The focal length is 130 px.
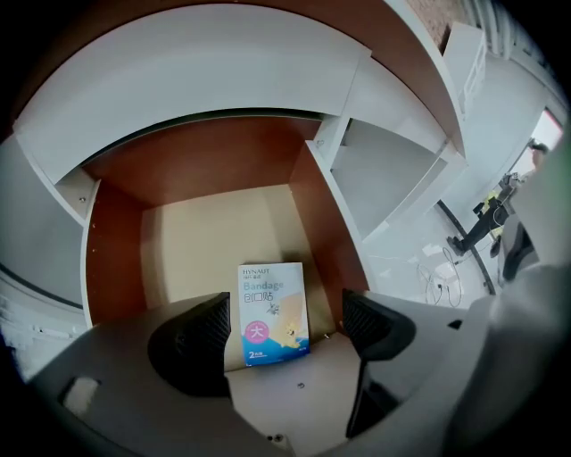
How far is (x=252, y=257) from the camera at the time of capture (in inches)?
7.73

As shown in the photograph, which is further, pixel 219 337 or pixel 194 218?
pixel 194 218

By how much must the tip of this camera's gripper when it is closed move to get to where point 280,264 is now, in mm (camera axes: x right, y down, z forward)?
(-18, 1, 79)

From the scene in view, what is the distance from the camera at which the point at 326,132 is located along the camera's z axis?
14.2cm

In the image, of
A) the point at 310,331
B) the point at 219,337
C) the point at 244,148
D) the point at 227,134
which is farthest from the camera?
the point at 310,331

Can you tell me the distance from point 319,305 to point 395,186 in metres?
0.611

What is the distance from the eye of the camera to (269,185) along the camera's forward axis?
24.2 cm

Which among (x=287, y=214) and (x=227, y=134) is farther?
(x=287, y=214)

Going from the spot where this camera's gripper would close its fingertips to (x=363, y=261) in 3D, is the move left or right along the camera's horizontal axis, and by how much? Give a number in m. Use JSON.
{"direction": "right", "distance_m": 0.070}

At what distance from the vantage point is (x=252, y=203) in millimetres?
226

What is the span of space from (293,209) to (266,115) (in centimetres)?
15.5

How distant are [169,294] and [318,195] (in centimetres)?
25.8

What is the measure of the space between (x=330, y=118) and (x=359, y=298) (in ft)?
0.570

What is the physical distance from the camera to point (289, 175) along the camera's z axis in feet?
0.755

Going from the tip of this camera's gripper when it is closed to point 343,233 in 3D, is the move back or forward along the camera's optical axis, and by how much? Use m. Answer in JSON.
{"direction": "forward", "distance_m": 0.033}

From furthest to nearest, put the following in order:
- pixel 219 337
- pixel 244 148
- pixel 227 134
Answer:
pixel 244 148
pixel 227 134
pixel 219 337

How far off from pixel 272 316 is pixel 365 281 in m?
0.125

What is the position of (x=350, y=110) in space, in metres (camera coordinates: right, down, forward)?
(0.066, -0.123, 0.109)

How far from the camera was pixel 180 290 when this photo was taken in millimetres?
155

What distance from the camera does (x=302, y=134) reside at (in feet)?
0.491

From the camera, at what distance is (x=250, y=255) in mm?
196

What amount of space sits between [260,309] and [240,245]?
0.095 m

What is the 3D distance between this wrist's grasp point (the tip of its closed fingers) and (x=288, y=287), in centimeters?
7.7

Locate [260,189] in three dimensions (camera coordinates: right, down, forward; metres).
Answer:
(-0.048, -0.068, 0.239)

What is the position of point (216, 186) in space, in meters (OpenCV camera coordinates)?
(-0.114, -0.065, 0.198)

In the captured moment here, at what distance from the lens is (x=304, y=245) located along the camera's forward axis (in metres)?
0.221

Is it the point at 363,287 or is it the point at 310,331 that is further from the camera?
the point at 310,331
